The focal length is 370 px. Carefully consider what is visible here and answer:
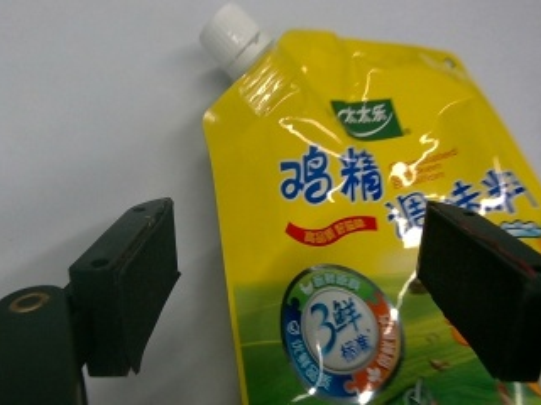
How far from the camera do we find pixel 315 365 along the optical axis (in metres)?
0.11

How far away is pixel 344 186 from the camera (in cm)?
13.9

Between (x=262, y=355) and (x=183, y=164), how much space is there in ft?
0.24

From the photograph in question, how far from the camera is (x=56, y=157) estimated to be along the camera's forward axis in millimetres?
124

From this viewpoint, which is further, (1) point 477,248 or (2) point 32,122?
(2) point 32,122

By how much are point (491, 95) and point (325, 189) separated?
0.12m

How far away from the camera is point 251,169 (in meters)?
0.13

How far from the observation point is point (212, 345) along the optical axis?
11.6cm

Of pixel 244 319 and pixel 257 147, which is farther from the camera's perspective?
pixel 257 147

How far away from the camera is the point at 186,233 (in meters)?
0.13

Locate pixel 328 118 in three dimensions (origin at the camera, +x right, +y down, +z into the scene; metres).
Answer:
(0.023, -0.033, 0.144)

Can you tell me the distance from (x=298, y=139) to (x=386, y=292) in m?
0.06

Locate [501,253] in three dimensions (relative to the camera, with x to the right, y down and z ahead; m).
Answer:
(0.045, 0.010, 0.073)

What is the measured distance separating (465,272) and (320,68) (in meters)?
0.10

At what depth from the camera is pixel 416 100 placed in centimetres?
16.5

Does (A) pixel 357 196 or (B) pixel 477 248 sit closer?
(B) pixel 477 248

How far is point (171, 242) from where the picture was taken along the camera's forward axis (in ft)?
0.30

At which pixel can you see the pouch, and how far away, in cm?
[360, 169], 14.3 cm
